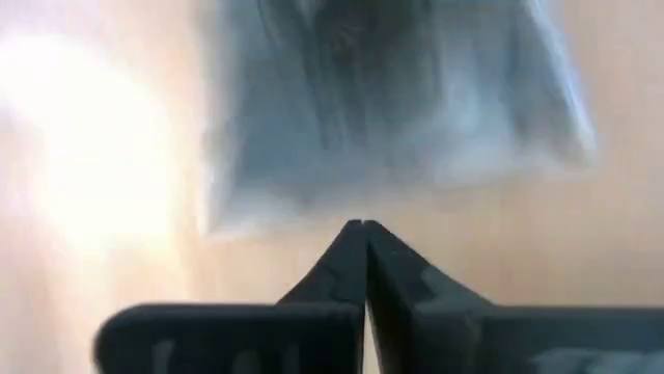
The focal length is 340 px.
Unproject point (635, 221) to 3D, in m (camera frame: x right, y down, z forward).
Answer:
(0.085, 0.010, 0.093)

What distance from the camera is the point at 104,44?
0.172 meters

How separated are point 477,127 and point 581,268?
0.051 m

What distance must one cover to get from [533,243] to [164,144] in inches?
5.94

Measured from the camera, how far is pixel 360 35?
12.1 cm

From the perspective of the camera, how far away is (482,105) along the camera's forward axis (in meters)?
0.108

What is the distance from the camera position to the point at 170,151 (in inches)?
5.93

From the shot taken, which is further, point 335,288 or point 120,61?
point 120,61

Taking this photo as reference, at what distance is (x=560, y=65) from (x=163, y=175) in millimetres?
158

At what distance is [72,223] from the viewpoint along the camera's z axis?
174mm

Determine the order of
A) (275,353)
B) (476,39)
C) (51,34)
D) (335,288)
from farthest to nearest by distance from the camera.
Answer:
(51,34), (476,39), (335,288), (275,353)

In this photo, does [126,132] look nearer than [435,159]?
No

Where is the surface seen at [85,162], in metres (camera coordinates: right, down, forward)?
(-0.128, -0.012, 0.173)

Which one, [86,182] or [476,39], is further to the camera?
[86,182]

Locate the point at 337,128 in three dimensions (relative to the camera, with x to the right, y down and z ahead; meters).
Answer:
(0.002, -0.021, 0.123)

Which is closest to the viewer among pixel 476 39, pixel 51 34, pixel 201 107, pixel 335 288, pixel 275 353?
pixel 275 353

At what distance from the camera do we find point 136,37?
16.4 cm

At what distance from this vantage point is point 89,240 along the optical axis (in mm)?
169

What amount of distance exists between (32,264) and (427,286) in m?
0.222

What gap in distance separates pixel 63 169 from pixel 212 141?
101 mm

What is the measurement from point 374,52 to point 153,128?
107 mm

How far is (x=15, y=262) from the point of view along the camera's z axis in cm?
19.0

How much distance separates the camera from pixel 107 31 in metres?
0.171
